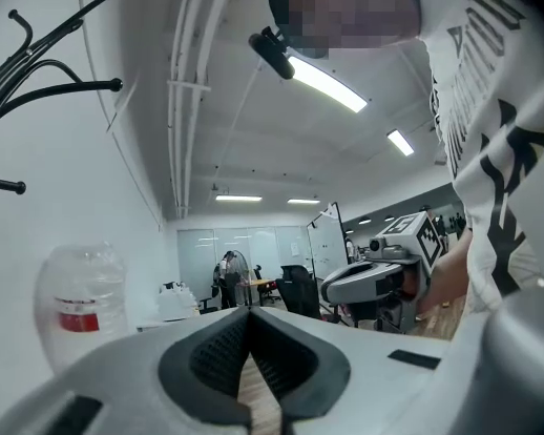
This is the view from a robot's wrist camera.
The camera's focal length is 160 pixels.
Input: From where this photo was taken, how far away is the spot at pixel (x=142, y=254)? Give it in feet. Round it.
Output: 5 ft.
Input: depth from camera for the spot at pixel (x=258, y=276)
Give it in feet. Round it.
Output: 13 ft.
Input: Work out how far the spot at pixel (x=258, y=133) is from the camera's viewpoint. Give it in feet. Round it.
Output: 9 ft.
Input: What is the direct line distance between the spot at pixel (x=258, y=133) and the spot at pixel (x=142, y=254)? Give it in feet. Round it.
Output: 9 ft.
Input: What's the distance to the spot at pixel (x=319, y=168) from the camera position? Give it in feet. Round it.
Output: 15 ft.
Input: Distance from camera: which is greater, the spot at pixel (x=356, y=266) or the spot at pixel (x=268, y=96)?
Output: The spot at pixel (x=268, y=96).
